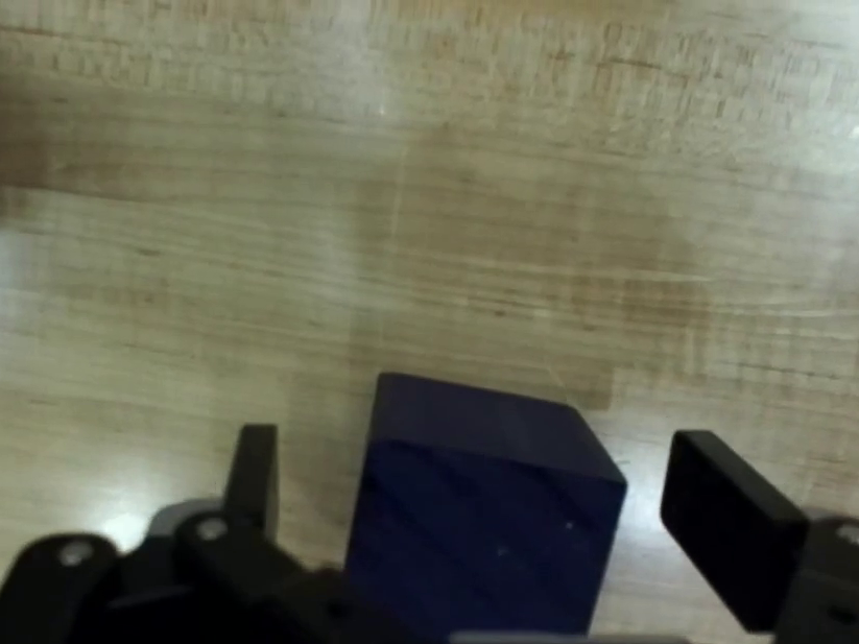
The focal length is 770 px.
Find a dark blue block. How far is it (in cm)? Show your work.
Position in the image: (493, 481)
Edge pixels: (360, 495), (612, 541)
Size in the image = √((612 - 360)² + (541 - 495)²) = 256 px
Real size ≈ 4.8 cm
Distance from the camera = focal length × real size / size in the image = 770 × 4.8 / 256 = 14.4 cm
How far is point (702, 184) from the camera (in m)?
0.17
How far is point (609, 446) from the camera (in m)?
0.19
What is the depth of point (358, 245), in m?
0.19
